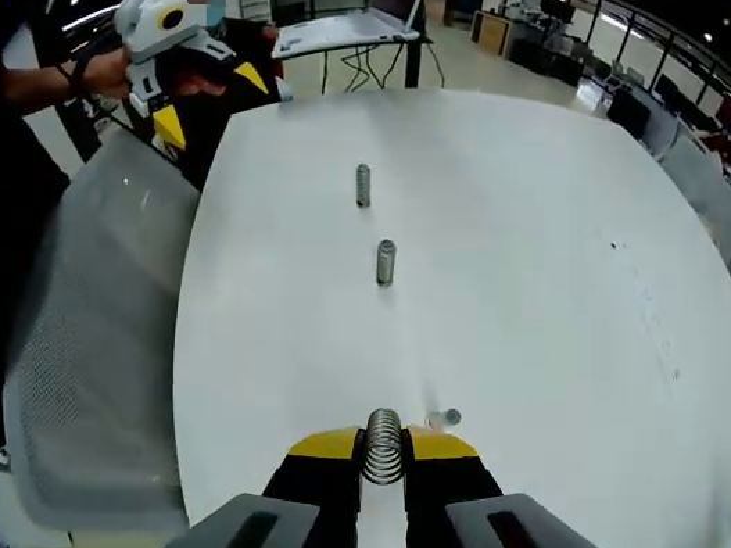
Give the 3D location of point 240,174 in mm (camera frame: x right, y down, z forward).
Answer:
(-189, -154, 400)

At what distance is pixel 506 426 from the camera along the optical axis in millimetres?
209

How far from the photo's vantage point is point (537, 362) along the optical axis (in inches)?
9.40

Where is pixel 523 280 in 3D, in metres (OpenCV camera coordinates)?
(0.173, 0.005, 0.289)

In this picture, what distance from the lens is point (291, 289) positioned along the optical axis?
288 millimetres

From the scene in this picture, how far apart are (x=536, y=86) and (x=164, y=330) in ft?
13.780

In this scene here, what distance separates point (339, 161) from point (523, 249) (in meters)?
0.275

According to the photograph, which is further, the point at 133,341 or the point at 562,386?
the point at 133,341

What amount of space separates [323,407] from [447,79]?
3.220m

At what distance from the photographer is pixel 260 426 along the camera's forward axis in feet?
0.706

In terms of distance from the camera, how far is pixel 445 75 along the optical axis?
8.384 feet

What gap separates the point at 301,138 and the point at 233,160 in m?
0.118

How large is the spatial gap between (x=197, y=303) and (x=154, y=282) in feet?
0.308

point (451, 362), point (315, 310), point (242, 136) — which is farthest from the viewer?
point (242, 136)

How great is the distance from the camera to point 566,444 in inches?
7.54

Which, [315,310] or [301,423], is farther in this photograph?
[315,310]

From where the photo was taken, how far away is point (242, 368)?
24.4 cm

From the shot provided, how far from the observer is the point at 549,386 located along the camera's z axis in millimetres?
225

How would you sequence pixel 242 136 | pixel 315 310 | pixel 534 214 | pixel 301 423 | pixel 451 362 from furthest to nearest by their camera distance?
1. pixel 242 136
2. pixel 534 214
3. pixel 315 310
4. pixel 451 362
5. pixel 301 423

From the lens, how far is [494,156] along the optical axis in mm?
419

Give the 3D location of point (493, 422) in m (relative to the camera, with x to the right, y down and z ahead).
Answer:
(0.110, 0.126, 0.212)

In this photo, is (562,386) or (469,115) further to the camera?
(469,115)
